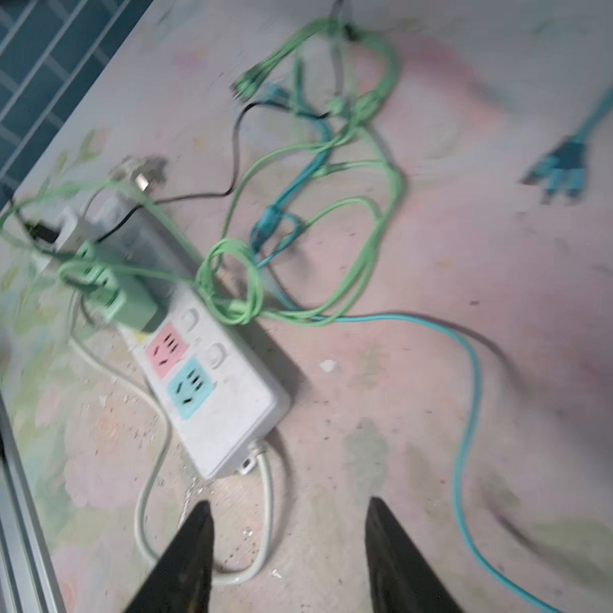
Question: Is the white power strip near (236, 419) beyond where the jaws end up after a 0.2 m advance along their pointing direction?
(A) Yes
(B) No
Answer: (B)

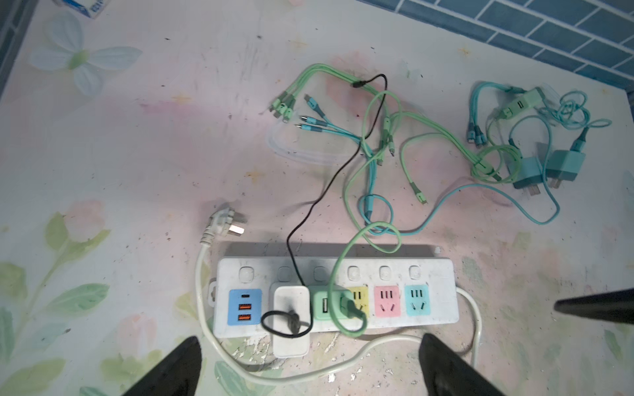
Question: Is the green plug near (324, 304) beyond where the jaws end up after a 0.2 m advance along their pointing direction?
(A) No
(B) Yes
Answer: (A)

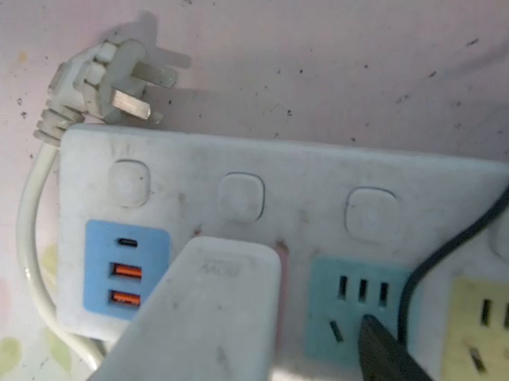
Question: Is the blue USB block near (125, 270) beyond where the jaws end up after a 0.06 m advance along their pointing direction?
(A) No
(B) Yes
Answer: (A)

